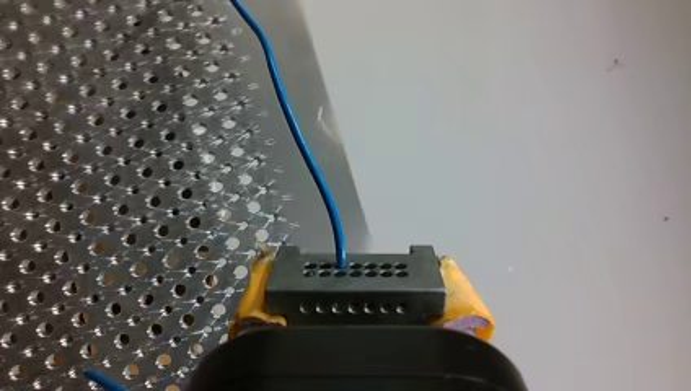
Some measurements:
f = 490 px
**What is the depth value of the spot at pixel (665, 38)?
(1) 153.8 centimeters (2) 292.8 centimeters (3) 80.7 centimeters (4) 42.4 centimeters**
(4) 42.4 centimeters

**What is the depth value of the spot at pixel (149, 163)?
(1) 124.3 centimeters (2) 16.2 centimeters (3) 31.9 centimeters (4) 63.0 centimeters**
(3) 31.9 centimeters

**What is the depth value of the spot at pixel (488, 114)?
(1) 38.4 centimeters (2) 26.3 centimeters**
(1) 38.4 centimeters

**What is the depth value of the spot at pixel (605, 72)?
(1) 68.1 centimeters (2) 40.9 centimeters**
(2) 40.9 centimeters

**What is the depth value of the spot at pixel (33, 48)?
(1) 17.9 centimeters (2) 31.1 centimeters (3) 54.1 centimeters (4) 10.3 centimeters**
(2) 31.1 centimeters

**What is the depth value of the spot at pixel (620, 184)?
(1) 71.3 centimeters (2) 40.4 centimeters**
(2) 40.4 centimeters

